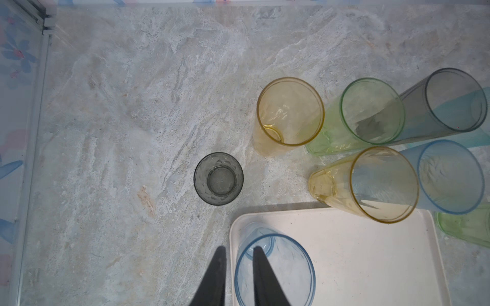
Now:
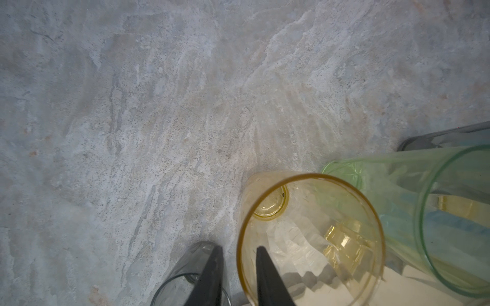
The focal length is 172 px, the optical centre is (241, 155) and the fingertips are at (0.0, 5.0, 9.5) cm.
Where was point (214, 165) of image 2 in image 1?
[236, 118]
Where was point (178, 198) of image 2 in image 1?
[210, 135]
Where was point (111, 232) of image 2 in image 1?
[162, 150]
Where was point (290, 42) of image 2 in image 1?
[291, 54]
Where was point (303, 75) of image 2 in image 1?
[297, 73]
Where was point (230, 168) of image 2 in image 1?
[246, 121]
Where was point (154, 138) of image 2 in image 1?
[201, 96]
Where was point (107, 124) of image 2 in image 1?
[173, 84]
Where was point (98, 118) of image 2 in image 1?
[168, 80]
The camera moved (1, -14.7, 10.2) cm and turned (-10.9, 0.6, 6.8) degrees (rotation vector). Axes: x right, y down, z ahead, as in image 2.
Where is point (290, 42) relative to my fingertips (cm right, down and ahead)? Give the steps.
Match in image 1: (291, 54)
Lens distortion: small, but non-square pixels can throw off triangulation
Depth ≈ 23.4 cm
Right of the camera ≈ 6.7 cm
Down from the camera ≈ -14.5 cm
Offset = (right, down, depth) - fingertips = (6.7, -14.5, 23.4) - (0.0, 5.0, 9.5) = (6.7, -19.5, 13.9) cm
Would closing now pinch that exact spot? no
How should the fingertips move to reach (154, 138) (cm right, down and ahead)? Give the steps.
Match in image 1: (201, 96)
Lens distortion: small, but non-square pixels can throw off triangulation
Depth ≈ 22.7 cm
Right of the camera = (x - centre x) · depth / focal length = (154 - 241) · 22.7 / 172 = -11.5 cm
Down from the camera = (y - centre y) · depth / focal length = (138 - 155) · 22.7 / 172 = -2.2 cm
Offset = (right, down, depth) - fingertips = (-11.5, -2.2, 22.7) - (0.0, 5.0, 9.5) = (-11.5, -7.2, 13.2) cm
Would closing now pinch that exact spot? no
